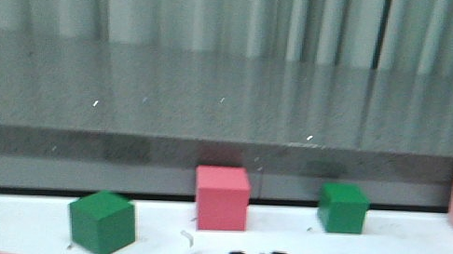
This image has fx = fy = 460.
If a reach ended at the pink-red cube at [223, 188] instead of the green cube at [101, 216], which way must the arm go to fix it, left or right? left
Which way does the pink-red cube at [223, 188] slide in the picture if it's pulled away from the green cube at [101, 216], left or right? right
